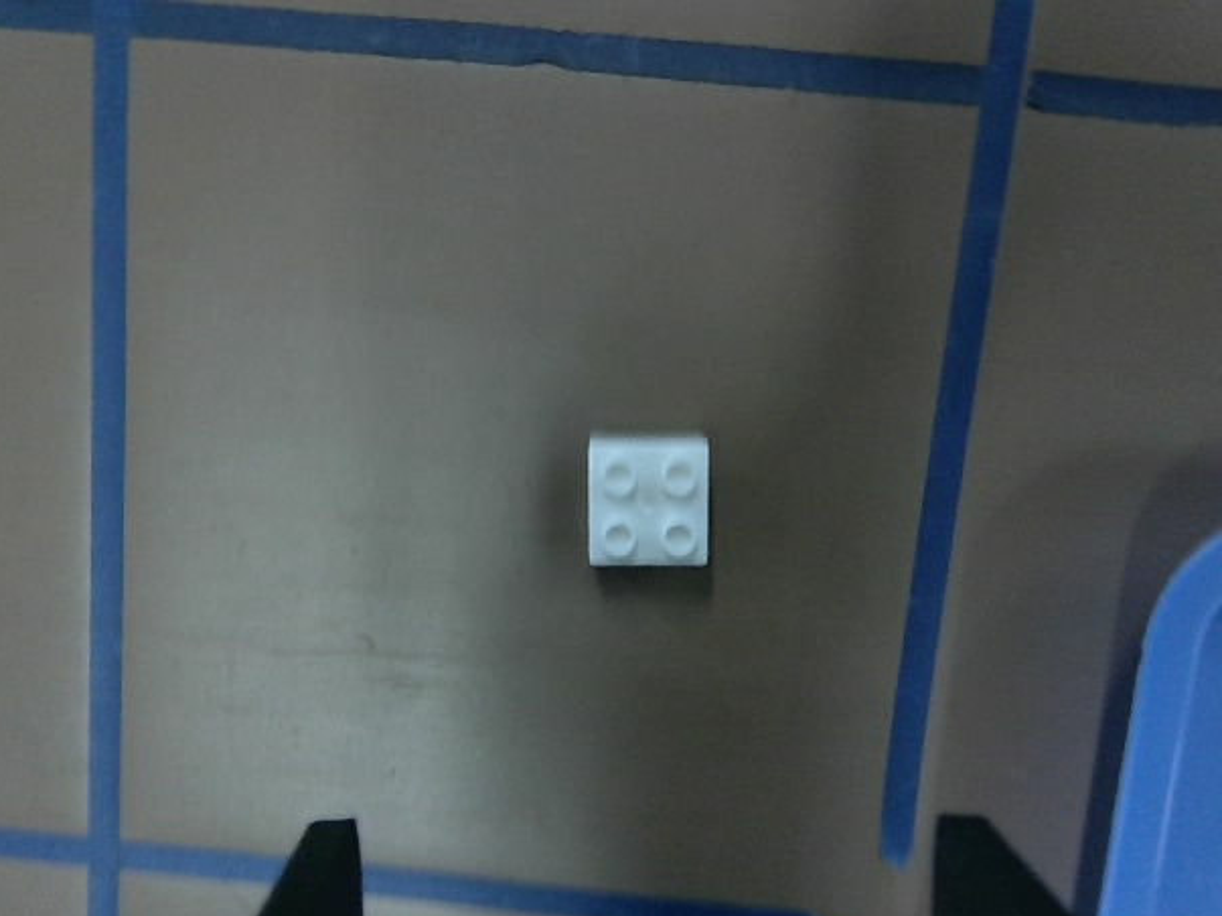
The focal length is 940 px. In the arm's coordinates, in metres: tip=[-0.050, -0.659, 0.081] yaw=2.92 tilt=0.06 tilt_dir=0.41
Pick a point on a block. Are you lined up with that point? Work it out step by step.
Block: pixel (653, 503)
Going straight down, the gripper lands at: (639, 635)
Error right in the image ≈ 0.004 m
Error up in the image ≈ 0.040 m
Image right, in the arm's axes = (cos(yaw), sin(yaw)) = (cos(2.92), sin(2.92)) = (-0.976, 0.220)
Image up, in the arm's axes = (-sin(yaw), cos(yaw)) = (-0.220, -0.976)
Move = error right * image right + error up * image up = 0.004 * (-0.976, 0.220) + 0.040 * (-0.220, -0.976) = (-0.013, -0.038) m
New position = tip + move = (-0.050, -0.659) + (-0.013, -0.038) = (-0.063, -0.697) m
Length of the move = sqrt((-0.013)^2 + (-0.038)^2) = 0.040 m
Lined up (within 0.02 m)? 0.040 >= 0.02, so no
